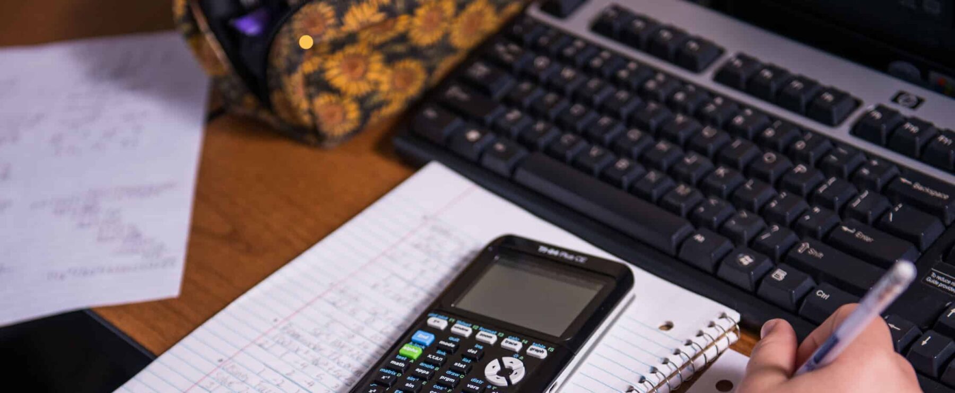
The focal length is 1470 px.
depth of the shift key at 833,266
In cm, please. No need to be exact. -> around 74 centimetres
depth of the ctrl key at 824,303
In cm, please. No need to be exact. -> around 72 centimetres
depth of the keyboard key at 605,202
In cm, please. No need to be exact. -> around 81 centimetres
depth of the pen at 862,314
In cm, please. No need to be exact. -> around 61 centimetres
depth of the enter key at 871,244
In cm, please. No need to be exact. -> around 74 centimetres
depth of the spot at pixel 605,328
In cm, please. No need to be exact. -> around 75 centimetres
